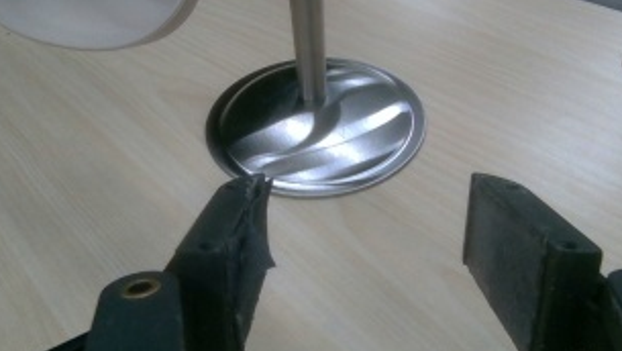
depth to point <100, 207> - 26.0 cm
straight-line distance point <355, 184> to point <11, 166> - 22.0 cm
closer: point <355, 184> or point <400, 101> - Point <355, 184>
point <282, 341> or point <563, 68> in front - Point <282, 341>
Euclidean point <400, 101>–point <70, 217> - 21.8 cm
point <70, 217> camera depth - 25.6 cm
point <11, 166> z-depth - 28.9 cm
